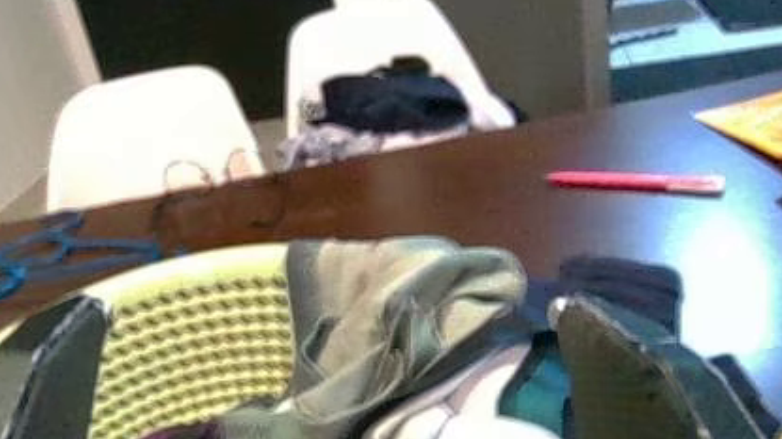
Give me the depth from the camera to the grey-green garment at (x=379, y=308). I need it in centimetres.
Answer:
32.6
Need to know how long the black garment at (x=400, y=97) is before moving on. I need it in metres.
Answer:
0.219
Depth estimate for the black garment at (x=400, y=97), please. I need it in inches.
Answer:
45.9
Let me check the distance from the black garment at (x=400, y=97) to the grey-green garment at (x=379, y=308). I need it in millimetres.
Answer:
882
